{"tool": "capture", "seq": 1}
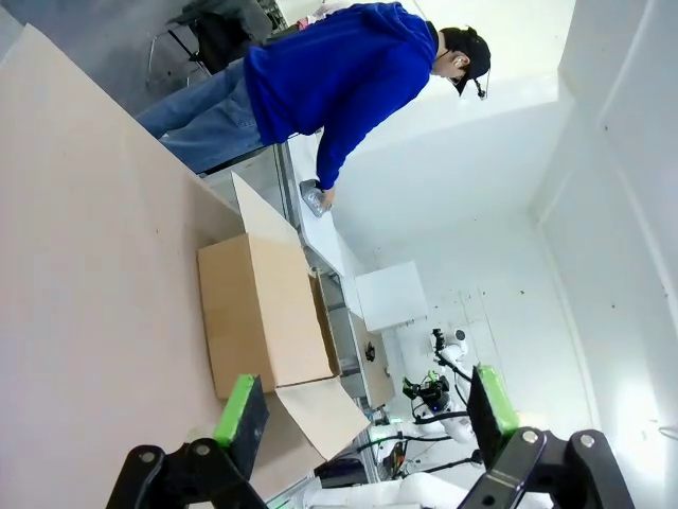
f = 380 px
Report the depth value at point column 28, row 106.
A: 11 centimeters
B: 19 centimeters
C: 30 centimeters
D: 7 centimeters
C
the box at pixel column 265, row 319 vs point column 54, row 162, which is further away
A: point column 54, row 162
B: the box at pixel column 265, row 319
B
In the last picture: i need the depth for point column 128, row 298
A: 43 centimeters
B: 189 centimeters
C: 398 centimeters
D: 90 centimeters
A
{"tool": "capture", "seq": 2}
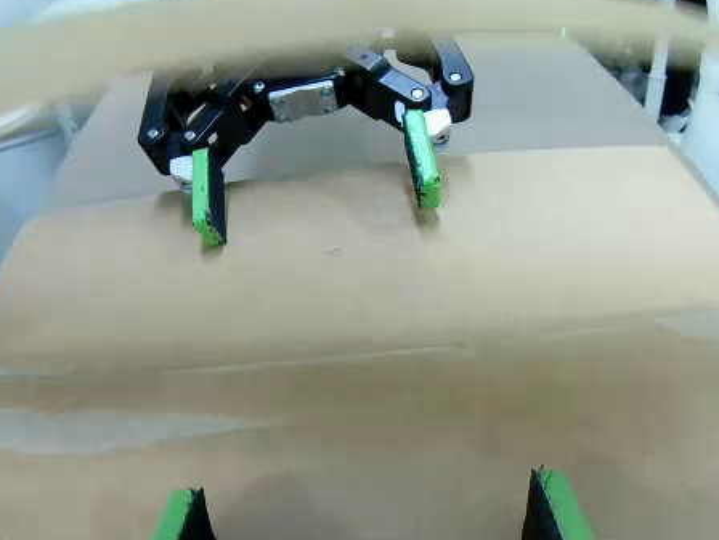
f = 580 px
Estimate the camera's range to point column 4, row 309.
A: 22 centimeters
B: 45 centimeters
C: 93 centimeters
A
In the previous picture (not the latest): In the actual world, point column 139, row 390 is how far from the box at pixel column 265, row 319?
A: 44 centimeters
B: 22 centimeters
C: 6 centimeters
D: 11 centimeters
B
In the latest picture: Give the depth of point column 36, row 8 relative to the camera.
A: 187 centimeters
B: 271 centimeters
A
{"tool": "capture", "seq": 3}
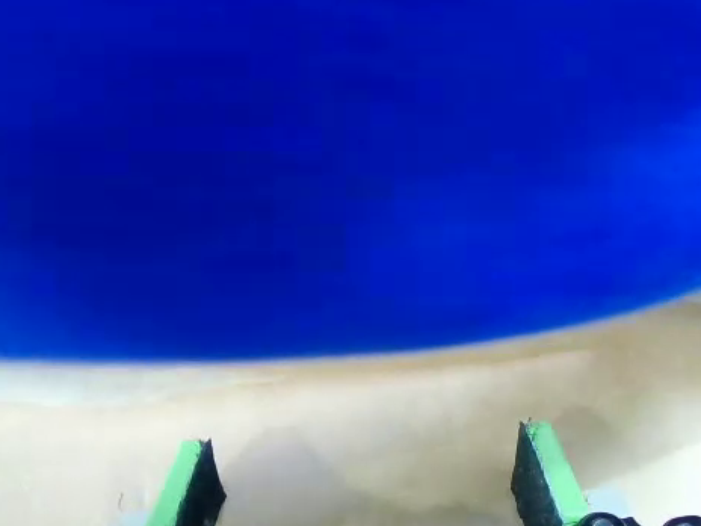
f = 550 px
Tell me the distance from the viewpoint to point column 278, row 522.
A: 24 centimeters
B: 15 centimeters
A
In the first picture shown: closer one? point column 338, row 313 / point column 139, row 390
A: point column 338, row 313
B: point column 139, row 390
B
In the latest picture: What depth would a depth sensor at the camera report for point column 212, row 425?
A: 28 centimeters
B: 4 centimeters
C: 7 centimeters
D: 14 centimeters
A
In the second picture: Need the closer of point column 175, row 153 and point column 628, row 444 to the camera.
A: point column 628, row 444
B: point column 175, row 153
A
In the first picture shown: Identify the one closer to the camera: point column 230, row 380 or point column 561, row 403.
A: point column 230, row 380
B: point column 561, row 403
A
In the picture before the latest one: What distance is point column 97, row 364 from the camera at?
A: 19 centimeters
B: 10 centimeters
A
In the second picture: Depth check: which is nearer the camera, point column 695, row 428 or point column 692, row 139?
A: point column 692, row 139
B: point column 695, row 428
B
